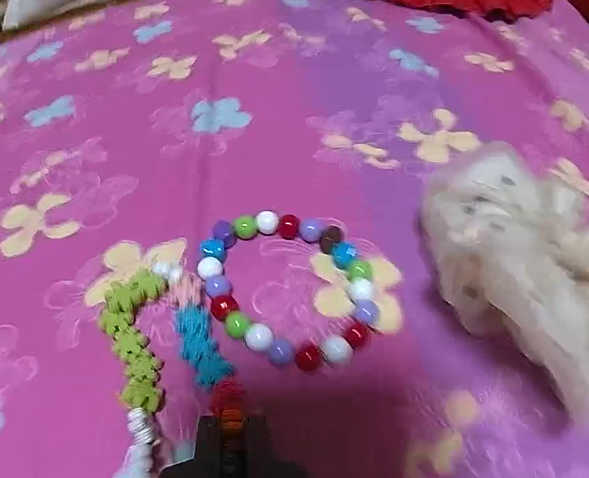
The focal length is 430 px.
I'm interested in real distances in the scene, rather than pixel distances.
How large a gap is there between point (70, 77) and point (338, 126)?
21.8 centimetres

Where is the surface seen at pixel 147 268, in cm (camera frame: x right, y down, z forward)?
(-5.9, 1.1, 16.4)

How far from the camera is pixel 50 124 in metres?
0.24

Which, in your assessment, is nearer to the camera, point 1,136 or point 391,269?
point 391,269

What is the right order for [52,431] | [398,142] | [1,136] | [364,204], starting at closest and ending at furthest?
[52,431] < [364,204] < [398,142] < [1,136]

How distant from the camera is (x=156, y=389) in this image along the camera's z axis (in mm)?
127

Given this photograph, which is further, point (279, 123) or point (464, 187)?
point (279, 123)

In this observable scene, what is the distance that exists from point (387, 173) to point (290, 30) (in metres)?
0.19

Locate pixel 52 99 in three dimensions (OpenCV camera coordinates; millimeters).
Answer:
(-171, -112, 269)

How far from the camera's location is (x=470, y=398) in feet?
0.43

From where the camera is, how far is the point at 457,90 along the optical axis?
268mm

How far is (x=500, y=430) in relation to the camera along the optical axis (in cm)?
12.5

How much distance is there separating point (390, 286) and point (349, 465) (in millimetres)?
70

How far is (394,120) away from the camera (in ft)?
0.78

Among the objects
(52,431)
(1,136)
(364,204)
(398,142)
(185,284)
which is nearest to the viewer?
(52,431)

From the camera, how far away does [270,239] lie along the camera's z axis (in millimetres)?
176

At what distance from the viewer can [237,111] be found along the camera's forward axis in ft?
0.79

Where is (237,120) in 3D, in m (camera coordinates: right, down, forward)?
(-0.030, -0.068, 0.233)

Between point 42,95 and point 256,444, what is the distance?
0.31m

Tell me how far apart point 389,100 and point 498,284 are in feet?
0.54

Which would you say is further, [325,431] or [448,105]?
[448,105]

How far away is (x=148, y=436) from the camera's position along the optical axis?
114 millimetres

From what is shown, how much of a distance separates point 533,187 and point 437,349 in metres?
0.08
